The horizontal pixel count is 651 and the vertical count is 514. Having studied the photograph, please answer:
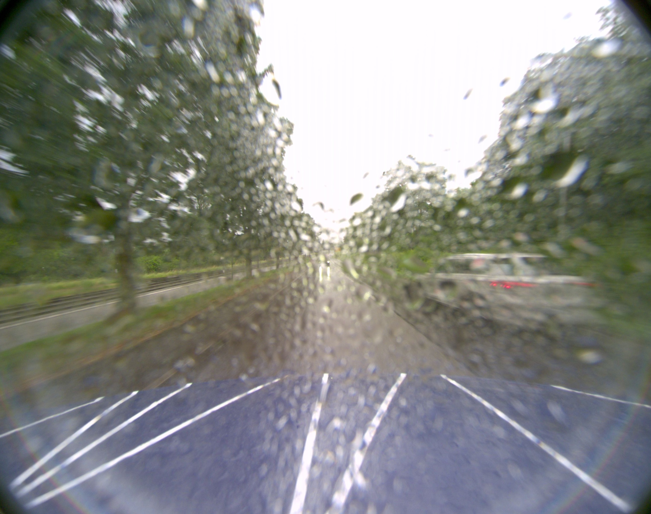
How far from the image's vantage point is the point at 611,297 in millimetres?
2650

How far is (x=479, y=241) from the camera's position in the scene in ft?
67.9

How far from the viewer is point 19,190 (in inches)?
94.6

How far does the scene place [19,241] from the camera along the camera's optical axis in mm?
4036

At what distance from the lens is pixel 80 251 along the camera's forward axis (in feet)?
27.0

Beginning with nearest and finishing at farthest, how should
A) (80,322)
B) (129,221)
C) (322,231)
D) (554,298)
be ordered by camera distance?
1. (554,298)
2. (129,221)
3. (80,322)
4. (322,231)

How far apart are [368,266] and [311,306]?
21.5m

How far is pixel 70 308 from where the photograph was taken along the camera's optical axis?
50.4 feet

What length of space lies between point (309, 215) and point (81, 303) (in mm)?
48392

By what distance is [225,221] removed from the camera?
45.4 feet

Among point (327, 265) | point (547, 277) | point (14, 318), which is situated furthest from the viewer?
point (327, 265)

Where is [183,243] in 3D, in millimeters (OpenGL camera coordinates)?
(-5535, 615, -8844)

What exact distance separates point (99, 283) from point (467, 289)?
1317 inches

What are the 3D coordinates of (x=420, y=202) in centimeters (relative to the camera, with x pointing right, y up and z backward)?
(1374, 833, -3350)

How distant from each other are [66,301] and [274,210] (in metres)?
18.2

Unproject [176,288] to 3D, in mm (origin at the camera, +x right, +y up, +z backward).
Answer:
(-13572, -2669, -20679)

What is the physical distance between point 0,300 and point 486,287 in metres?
28.2

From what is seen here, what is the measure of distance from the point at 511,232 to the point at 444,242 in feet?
22.3

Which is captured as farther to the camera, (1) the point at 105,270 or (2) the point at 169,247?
(1) the point at 105,270

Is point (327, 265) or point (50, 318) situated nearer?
point (50, 318)

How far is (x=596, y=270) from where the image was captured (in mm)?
2843

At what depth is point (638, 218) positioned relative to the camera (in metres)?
10.3

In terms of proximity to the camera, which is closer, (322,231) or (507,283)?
(507,283)
